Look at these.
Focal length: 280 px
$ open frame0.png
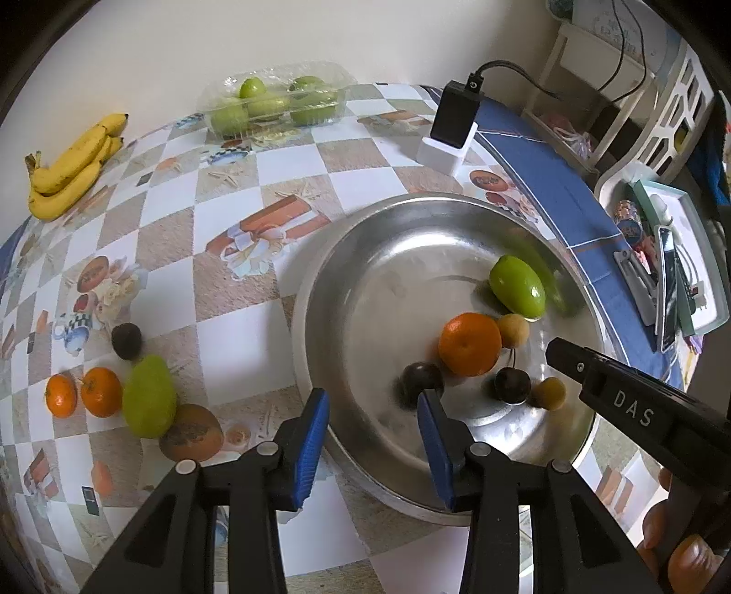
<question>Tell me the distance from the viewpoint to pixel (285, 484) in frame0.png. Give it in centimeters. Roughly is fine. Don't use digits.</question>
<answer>Seven centimetres</answer>
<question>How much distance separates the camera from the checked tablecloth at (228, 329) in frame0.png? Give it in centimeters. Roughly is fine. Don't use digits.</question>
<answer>Seventeen centimetres</answer>
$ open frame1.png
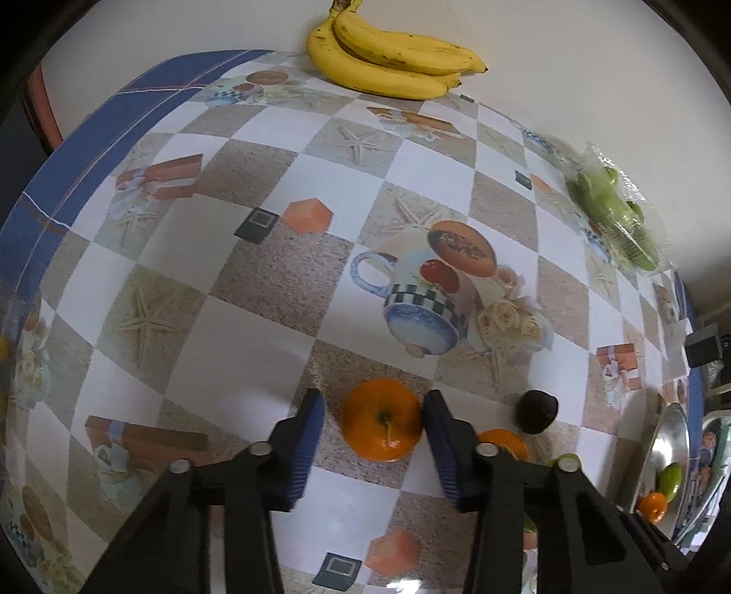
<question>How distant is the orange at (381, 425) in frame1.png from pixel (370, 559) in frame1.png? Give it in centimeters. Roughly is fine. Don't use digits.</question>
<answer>Eight centimetres</answer>
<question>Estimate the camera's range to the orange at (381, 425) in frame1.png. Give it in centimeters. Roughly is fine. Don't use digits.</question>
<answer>Eleven centimetres</answer>
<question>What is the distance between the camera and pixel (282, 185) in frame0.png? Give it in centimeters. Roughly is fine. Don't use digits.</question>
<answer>Twenty-three centimetres</answer>
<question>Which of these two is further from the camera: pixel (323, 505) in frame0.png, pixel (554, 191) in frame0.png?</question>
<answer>Pixel (554, 191) in frame0.png</answer>
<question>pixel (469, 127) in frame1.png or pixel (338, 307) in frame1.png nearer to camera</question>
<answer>Pixel (338, 307) in frame1.png</answer>
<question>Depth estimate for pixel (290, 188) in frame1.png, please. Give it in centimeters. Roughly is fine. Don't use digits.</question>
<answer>Sixteen centimetres</answer>
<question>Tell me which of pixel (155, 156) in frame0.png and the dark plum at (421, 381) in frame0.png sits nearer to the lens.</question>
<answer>The dark plum at (421, 381) in frame0.png</answer>
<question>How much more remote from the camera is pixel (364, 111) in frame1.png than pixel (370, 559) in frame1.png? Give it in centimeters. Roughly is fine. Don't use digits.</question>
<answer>Ten centimetres</answer>
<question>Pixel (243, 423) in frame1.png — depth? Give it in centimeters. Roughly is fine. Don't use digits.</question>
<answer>Twelve centimetres</answer>
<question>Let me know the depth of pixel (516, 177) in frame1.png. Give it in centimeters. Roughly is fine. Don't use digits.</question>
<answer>Twenty-two centimetres</answer>
